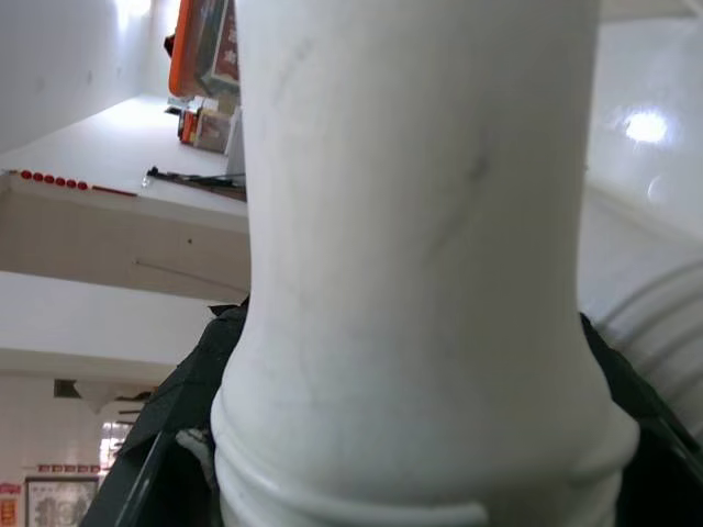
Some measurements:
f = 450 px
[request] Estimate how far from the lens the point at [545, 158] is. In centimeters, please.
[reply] 5.9 cm
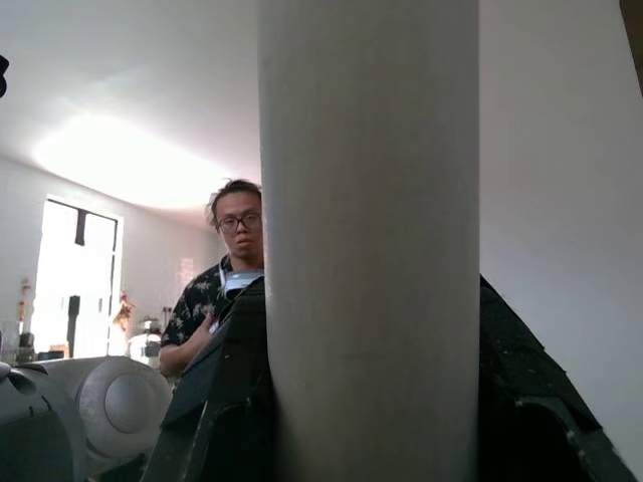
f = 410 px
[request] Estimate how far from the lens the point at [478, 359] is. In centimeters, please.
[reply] 6.3 cm
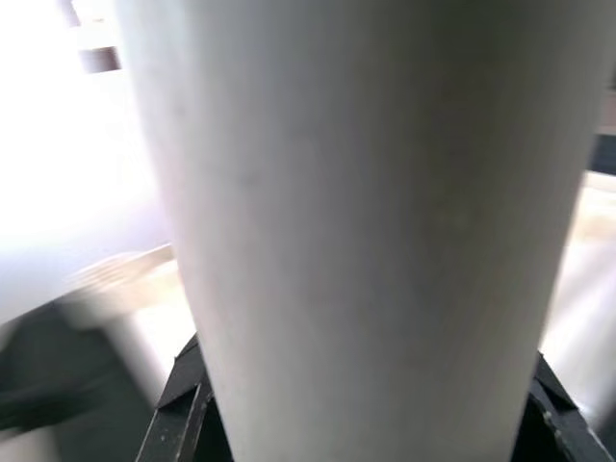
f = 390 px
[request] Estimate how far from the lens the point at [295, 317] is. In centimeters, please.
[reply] 5.6 cm
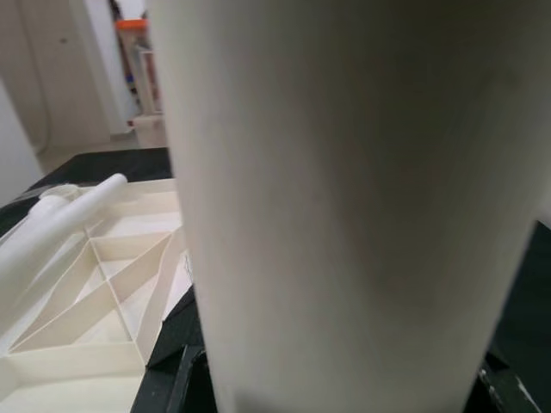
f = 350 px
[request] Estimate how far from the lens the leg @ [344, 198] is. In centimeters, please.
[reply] 4.7 cm
